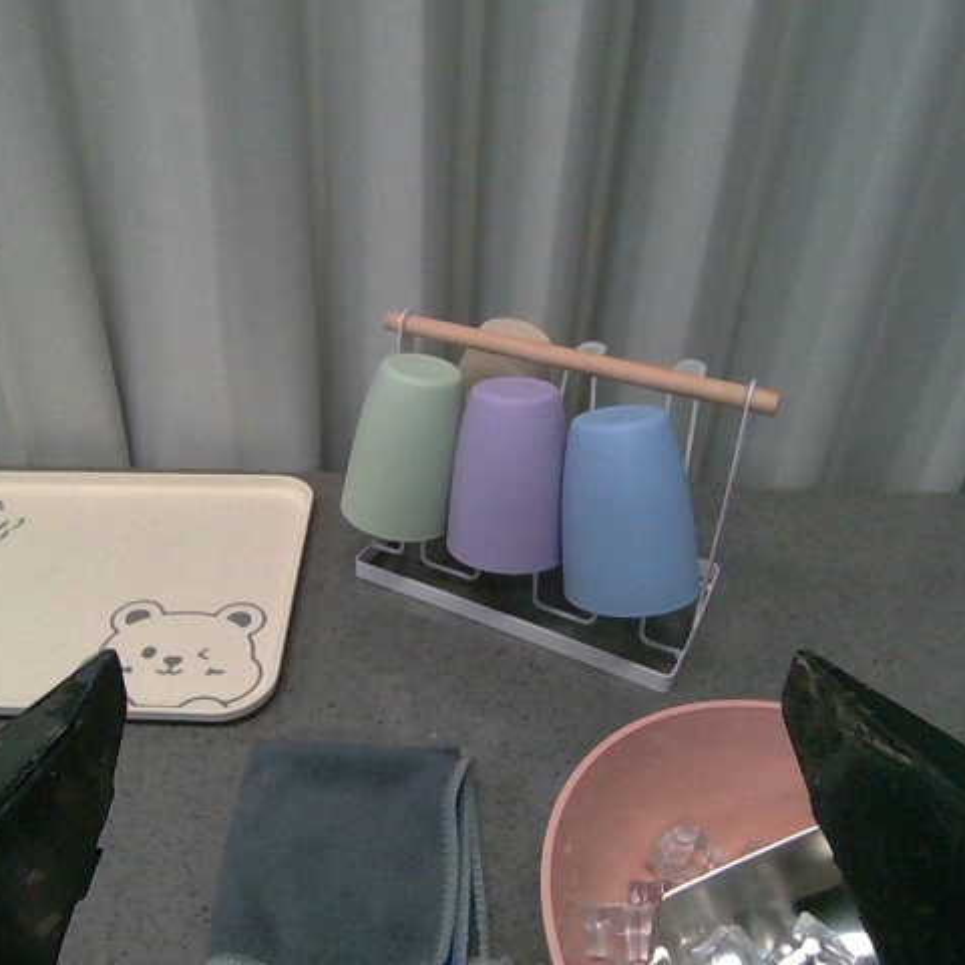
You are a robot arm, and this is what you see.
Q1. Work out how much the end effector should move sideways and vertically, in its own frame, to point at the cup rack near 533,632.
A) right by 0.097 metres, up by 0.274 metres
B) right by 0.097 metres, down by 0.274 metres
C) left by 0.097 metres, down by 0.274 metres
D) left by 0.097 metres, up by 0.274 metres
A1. B

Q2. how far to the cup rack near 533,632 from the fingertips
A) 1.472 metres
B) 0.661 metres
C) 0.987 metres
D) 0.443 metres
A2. D

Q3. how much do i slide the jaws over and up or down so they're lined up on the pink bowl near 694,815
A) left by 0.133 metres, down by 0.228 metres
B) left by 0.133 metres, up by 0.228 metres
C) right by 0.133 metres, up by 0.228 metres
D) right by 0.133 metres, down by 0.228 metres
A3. D

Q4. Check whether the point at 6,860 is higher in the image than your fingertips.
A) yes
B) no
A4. B

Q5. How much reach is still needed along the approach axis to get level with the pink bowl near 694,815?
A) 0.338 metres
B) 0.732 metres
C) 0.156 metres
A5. C

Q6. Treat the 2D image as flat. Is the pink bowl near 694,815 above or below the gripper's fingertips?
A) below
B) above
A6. A

